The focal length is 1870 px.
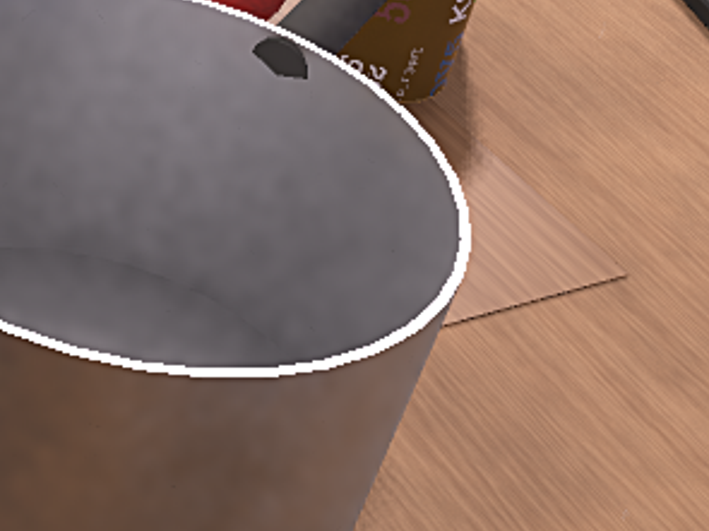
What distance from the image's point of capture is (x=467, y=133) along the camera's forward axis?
838mm

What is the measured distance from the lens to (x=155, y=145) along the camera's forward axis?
655mm

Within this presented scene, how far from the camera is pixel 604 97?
904 mm

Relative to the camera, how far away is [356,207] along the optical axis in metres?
0.626

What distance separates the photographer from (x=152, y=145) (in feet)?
2.150

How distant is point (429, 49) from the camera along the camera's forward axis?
2.695 ft

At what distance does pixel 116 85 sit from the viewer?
0.641 metres

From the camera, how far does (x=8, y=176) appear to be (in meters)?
0.652
